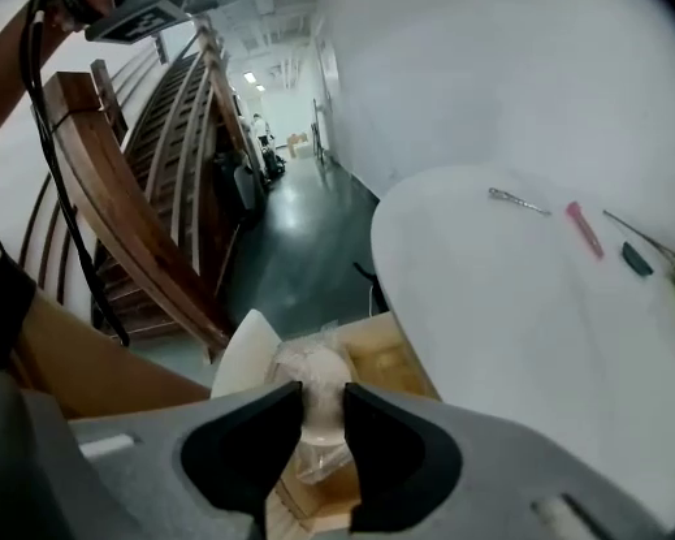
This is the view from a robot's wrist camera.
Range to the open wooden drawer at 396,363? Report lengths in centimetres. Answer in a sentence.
I'd say 34.0 centimeters.

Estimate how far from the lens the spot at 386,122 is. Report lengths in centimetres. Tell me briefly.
About 126.2 centimeters.

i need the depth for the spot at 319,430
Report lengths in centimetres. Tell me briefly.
9.5 centimeters, roughly.

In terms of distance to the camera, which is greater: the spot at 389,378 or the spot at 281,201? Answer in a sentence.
The spot at 281,201 lies farther out.

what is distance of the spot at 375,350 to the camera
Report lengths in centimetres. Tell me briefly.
About 34.2 centimeters from the camera.

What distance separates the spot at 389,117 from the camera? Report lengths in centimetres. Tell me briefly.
Looks like 120.4 centimeters.

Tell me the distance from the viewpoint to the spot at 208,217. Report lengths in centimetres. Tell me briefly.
Around 130.0 centimeters.

